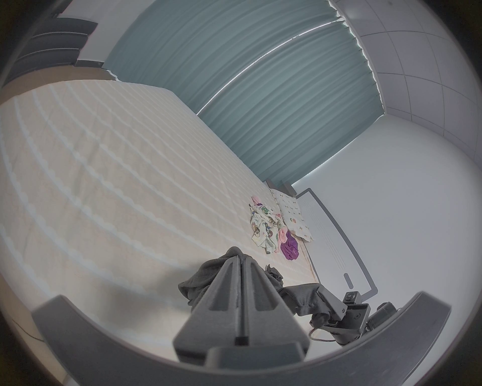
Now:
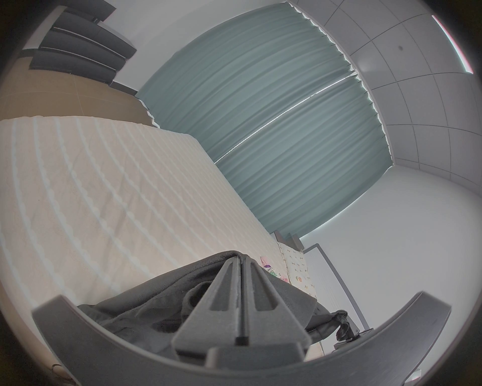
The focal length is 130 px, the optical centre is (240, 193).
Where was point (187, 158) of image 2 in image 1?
[163, 105]
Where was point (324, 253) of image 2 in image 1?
[317, 198]
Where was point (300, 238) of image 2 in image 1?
[292, 185]
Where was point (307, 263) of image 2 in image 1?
[300, 207]
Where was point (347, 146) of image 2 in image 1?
[336, 90]
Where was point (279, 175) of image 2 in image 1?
[265, 119]
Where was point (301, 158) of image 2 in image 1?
[287, 101]
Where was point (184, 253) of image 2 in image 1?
[164, 179]
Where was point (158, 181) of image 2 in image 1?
[133, 120]
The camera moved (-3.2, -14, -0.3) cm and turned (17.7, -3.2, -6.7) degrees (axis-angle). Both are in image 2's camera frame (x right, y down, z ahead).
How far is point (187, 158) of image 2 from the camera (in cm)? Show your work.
Same point in image 1: (163, 105)
Lens distortion: too large to triangulate
Depth by eye ≈ 78.7 cm
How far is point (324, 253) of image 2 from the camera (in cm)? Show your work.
Same point in image 1: (317, 198)
Lens distortion: too large to triangulate
Depth by eye ≈ 139.6 cm
